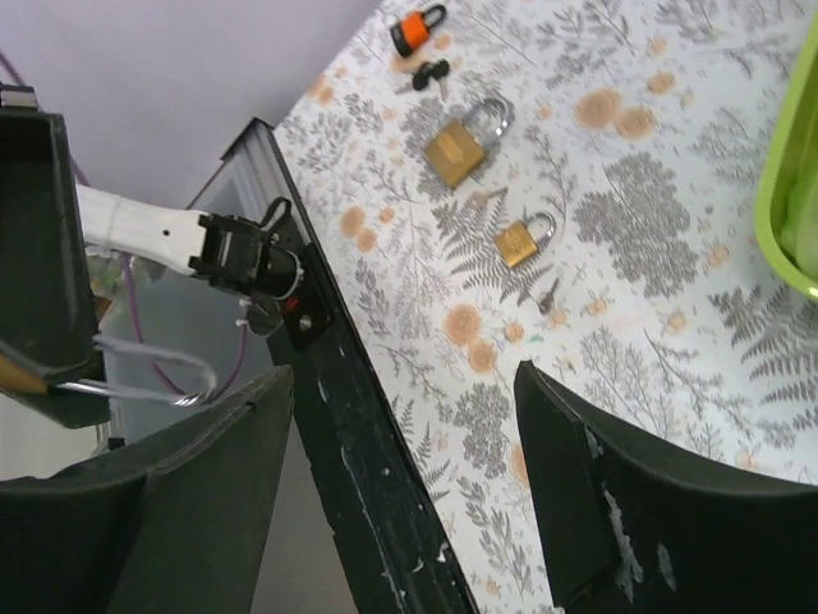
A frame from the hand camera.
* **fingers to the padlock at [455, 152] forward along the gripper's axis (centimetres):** 39
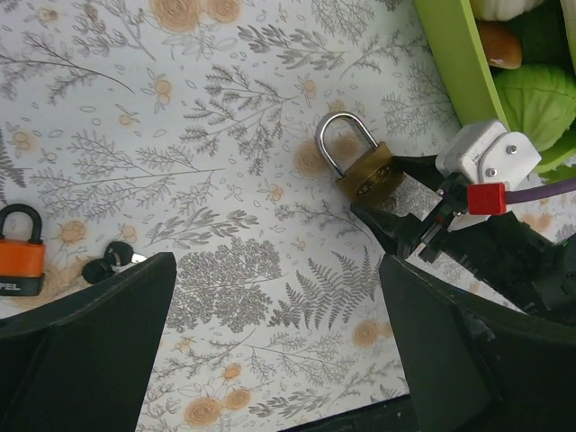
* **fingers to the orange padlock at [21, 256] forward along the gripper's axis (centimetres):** 7
